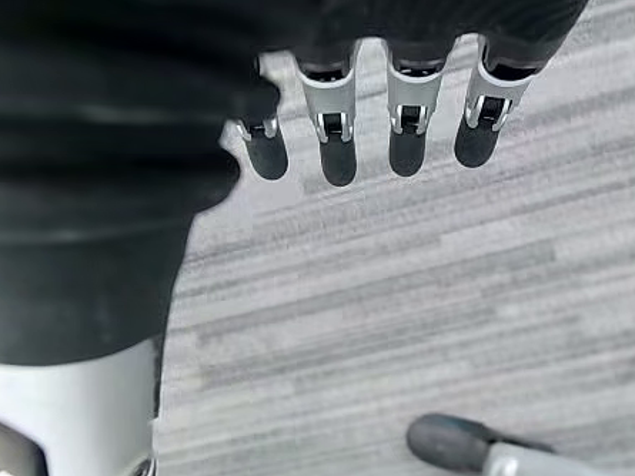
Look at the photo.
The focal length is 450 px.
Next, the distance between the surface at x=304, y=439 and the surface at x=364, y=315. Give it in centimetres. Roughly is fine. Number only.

19

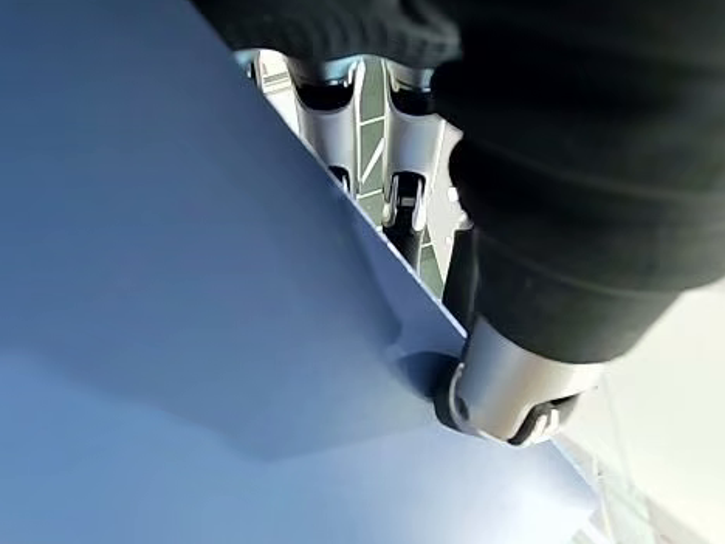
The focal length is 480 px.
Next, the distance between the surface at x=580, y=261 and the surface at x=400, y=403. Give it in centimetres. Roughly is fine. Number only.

7

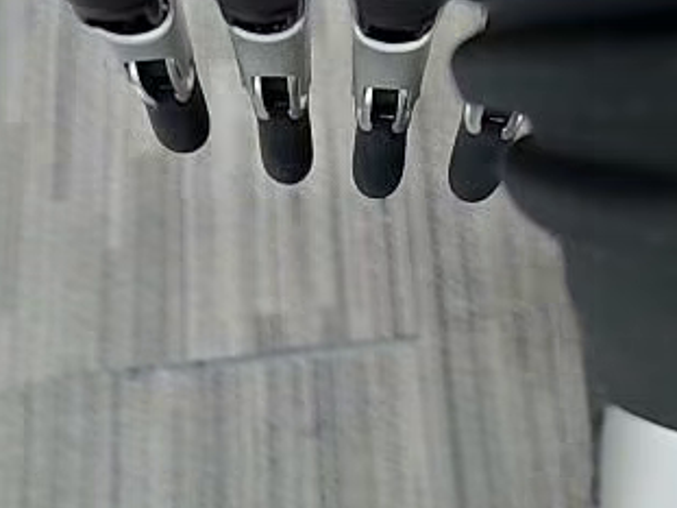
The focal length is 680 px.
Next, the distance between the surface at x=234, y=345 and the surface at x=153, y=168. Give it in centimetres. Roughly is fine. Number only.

24

